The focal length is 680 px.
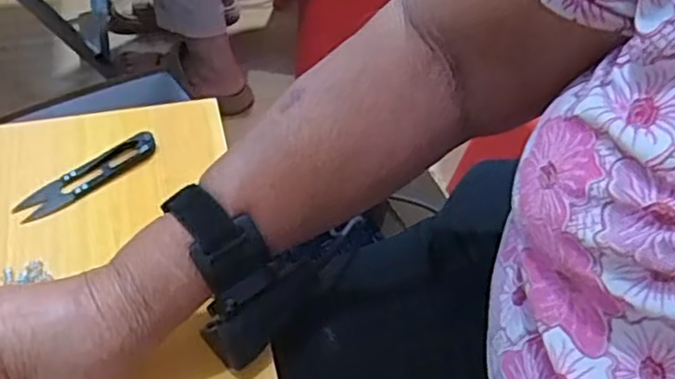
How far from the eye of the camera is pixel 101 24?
133.6cm

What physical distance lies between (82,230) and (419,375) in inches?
9.45

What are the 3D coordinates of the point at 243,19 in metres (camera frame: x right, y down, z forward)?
(-0.196, -0.352, 1.417)

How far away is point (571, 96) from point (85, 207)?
318mm

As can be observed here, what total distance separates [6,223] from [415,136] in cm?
27.3

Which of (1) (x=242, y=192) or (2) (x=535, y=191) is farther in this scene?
(1) (x=242, y=192)

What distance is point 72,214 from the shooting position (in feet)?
1.484

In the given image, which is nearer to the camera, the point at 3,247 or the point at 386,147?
the point at 386,147

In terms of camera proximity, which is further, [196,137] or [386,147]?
[196,137]

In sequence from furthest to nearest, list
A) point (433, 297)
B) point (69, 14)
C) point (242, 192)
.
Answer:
point (69, 14) → point (433, 297) → point (242, 192)

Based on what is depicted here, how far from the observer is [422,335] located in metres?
0.428

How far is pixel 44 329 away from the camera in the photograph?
0.319 m

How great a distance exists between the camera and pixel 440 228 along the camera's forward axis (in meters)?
0.452

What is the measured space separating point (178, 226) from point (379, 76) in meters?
0.128

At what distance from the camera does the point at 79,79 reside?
4.156 feet

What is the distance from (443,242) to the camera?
43.9cm

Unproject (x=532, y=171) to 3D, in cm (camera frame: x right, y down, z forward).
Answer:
(8.6, -0.8, 30.1)

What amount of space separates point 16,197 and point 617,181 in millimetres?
376

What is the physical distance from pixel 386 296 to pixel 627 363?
179 mm

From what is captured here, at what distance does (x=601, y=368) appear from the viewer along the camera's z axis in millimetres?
284

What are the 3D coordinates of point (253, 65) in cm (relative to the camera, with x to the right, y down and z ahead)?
(-16.5, -24.5, 134.4)

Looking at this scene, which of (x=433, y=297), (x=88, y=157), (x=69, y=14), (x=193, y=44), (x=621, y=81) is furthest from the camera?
(x=69, y=14)

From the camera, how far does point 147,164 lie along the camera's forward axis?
0.484 meters
